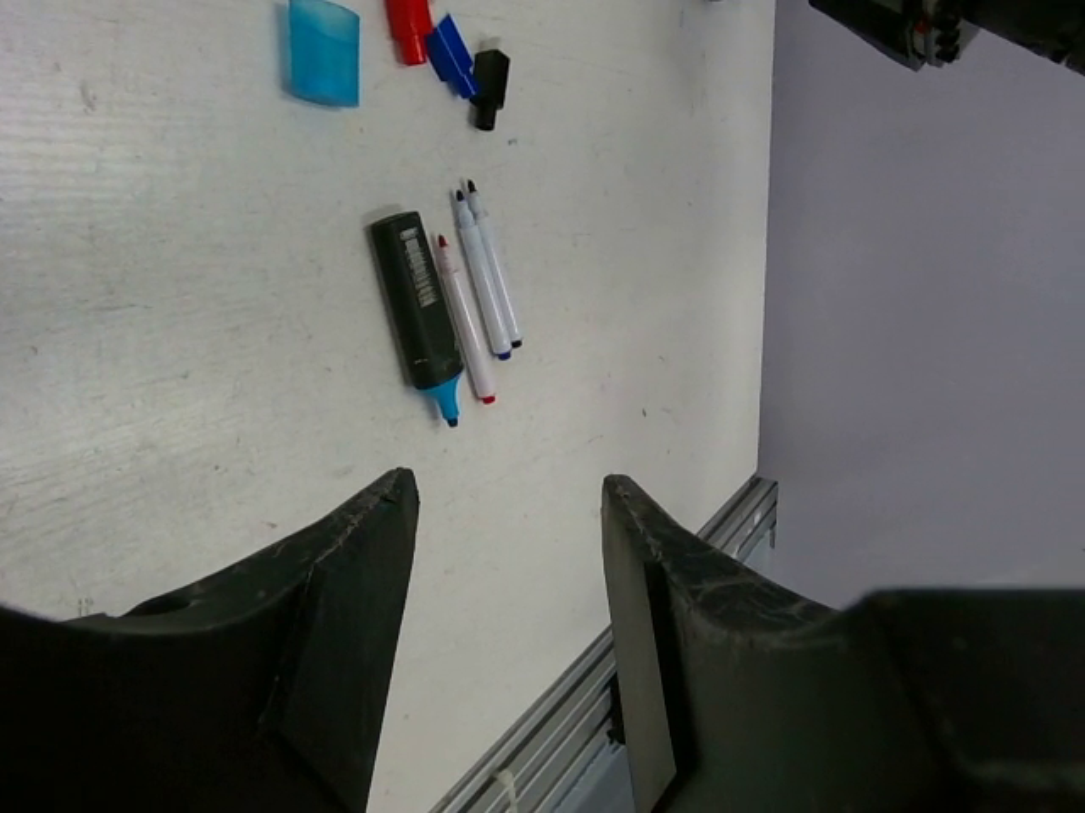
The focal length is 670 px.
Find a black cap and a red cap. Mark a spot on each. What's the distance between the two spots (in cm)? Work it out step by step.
Black cap: at (489, 83), depth: about 30.0 cm
Red cap: at (406, 29), depth: about 26.1 cm
Offset in the image plane: about 3.1 cm
Depth offset = 30.0 - 26.1 = 3.9 cm
Total distance = sqrt(offset in the image plane^2 + depth offset^2) = sqrt(3.1^2 + 3.9^2) = 5.0 cm
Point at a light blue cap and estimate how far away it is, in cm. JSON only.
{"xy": [322, 51], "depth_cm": 22.8}
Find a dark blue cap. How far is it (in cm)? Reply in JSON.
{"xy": [450, 51], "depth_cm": 27.8}
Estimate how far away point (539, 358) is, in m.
0.38
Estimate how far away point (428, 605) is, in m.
0.33
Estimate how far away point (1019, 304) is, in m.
0.60
